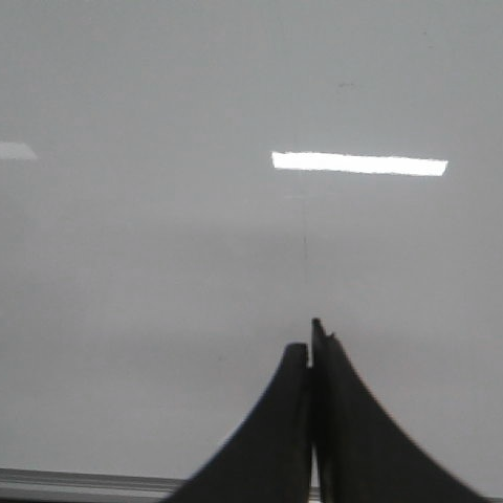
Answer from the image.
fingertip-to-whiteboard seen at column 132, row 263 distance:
9 in
